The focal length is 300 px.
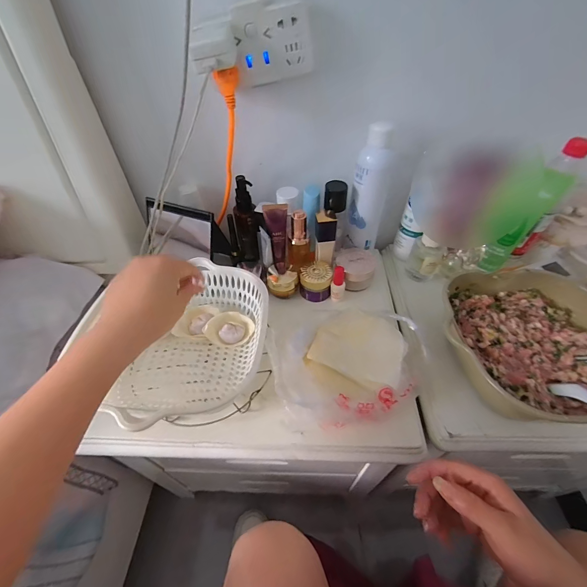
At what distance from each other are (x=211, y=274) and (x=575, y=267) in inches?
25.50

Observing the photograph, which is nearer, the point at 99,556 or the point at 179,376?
the point at 179,376

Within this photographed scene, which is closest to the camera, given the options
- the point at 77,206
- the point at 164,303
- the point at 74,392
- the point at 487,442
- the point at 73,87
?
the point at 74,392

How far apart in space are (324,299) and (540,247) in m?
0.42

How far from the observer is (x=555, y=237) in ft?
1.68

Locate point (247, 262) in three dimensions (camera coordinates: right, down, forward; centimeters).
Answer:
(-8.0, -5.5, 52.8)

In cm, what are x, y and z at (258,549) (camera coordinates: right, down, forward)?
(-3.5, 26.3, 30.9)

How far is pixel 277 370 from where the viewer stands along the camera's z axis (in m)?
0.35

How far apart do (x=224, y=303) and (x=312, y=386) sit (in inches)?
7.40

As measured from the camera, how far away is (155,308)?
0.27 metres

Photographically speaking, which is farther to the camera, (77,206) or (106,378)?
(77,206)

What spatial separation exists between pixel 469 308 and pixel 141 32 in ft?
1.91

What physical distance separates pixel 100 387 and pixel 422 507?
31.3 centimetres

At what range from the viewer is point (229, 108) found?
1.305 ft

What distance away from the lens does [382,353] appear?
0.37 m

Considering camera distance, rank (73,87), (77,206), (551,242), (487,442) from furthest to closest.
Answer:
(551,242) → (77,206) → (73,87) → (487,442)

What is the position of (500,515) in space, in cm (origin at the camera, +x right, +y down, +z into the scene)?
(17.7, 18.9, 25.0)

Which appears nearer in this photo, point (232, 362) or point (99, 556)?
point (232, 362)

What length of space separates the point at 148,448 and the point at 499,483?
37.3cm

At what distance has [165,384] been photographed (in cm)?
38.2

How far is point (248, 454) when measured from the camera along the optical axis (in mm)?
365

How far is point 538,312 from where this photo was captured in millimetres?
431

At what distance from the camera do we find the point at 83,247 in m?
0.50
